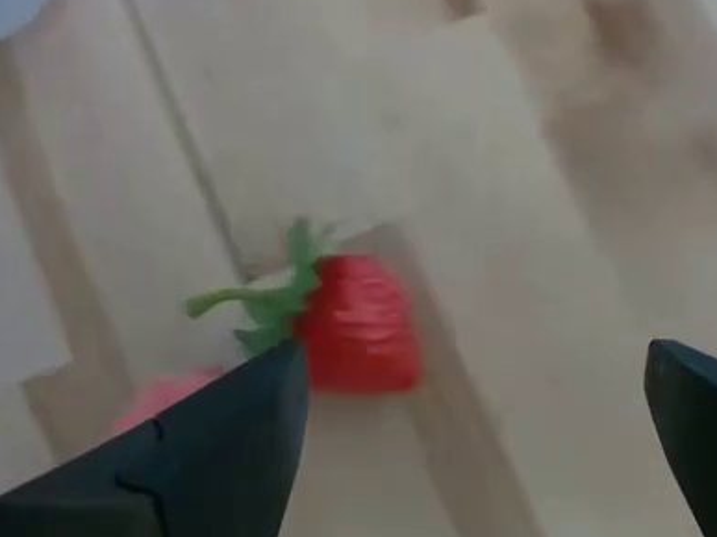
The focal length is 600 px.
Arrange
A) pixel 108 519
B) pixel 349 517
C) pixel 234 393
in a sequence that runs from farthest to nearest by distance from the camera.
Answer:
pixel 349 517
pixel 234 393
pixel 108 519

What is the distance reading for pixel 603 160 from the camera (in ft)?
0.504

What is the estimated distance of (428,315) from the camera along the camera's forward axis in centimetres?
15.2

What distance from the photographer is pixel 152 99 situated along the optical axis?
6.48 inches

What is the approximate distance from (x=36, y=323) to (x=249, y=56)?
8.6cm

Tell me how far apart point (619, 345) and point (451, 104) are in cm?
7.7

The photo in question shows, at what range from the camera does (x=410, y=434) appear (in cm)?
14.9

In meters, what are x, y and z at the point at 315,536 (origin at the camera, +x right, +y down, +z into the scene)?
(-0.010, 0.064, 0.148)

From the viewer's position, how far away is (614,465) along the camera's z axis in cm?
14.4

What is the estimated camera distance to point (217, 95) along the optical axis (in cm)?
16.3

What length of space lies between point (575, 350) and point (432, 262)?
43mm

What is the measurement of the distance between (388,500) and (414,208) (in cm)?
7.3

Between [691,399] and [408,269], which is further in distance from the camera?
[408,269]

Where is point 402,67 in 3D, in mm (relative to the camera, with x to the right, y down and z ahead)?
(12, -54, 161)

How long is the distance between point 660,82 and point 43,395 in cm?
17.8

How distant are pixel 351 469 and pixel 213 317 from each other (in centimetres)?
5.1

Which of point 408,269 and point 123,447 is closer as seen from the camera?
point 123,447

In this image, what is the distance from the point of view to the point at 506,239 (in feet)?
0.502

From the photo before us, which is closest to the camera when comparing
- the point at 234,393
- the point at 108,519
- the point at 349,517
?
the point at 108,519

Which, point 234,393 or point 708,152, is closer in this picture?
point 234,393

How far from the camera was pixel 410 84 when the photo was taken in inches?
6.30

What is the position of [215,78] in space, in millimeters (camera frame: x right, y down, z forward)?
(-37, -50, 164)

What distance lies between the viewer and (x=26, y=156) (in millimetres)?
165
